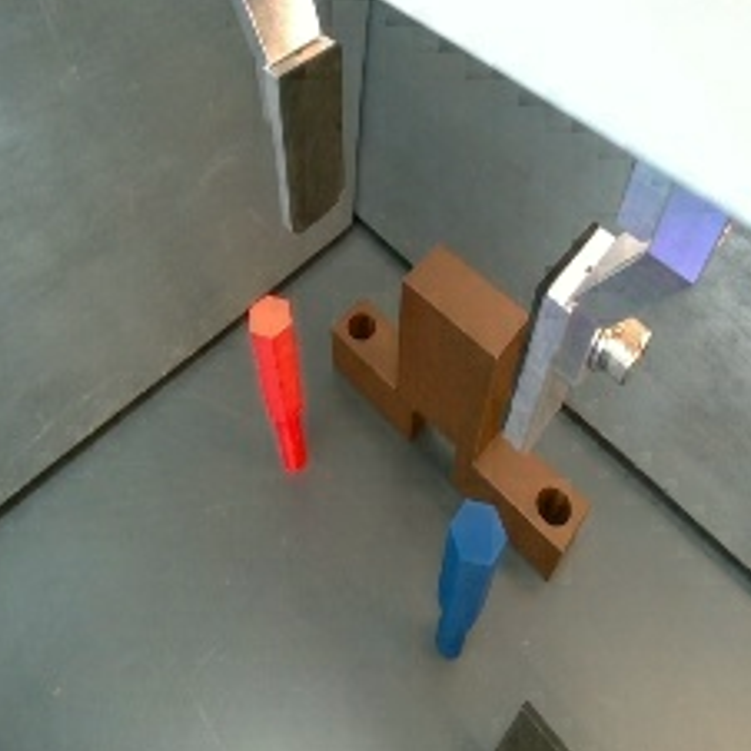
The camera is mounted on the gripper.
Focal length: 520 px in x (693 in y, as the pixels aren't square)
Do you know how wide the red peg seen at (270, 333) is?
Answer: 23 millimetres
I want to know how far the red peg seen at (270, 333) is from the camera.
A. 253 millimetres B. 492 millimetres C. 67 millimetres D. 130 millimetres
Answer: A
